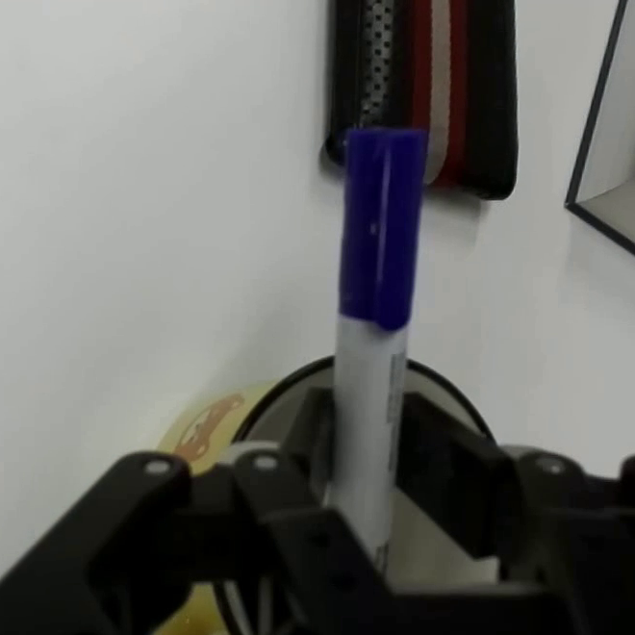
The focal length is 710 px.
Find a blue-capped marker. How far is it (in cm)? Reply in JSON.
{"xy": [386, 152], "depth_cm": 12.8}
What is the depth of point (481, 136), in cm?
29.7
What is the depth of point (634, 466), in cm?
12.4
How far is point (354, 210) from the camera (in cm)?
13.4
